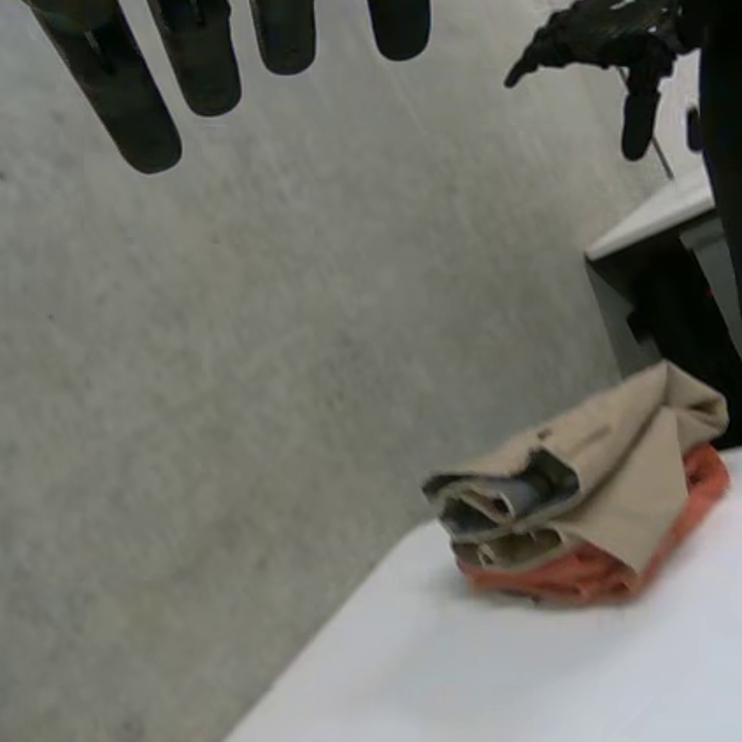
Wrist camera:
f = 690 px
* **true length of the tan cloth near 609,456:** 273 mm.
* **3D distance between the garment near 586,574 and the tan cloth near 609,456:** 98 mm.
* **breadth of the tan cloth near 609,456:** 139 mm.
